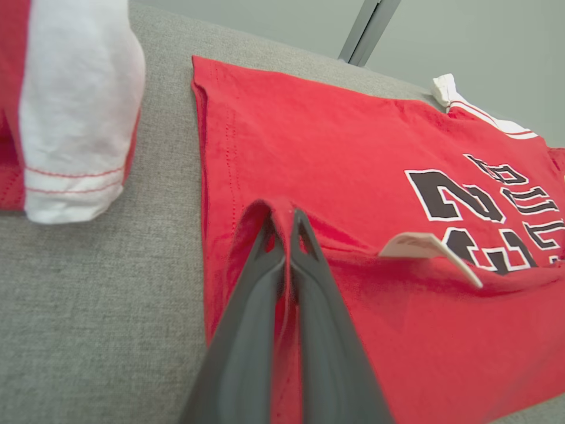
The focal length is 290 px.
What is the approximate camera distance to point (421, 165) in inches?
9.02

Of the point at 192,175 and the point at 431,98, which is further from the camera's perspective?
the point at 431,98

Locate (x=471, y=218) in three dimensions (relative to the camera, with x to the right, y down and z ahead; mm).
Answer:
(137, 4, 209)

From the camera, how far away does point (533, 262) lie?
204mm

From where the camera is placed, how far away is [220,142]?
168 mm

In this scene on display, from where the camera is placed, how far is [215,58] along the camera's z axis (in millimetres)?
234

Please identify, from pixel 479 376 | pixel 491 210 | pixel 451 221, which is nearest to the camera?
pixel 479 376

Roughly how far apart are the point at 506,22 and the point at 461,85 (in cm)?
16.2

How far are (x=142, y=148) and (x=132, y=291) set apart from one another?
7.8 cm

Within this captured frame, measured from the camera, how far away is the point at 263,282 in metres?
0.073

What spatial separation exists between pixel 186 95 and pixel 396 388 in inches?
8.06

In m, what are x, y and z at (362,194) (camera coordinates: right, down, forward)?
(0.052, -0.011, 0.189)

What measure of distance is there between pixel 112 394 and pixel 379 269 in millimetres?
131

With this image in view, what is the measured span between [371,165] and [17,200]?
7.87 inches

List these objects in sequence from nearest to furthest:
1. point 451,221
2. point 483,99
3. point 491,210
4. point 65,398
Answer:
point 65,398
point 451,221
point 491,210
point 483,99

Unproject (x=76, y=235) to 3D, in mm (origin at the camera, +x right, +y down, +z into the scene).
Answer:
(-86, 10, 117)

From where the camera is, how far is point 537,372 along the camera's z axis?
158 mm

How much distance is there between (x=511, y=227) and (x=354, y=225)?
0.468 ft

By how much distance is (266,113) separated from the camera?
20.6cm

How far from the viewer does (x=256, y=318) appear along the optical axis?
0.064 metres

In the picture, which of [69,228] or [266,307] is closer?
[266,307]

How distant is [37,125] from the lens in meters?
0.080

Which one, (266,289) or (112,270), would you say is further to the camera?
(112,270)
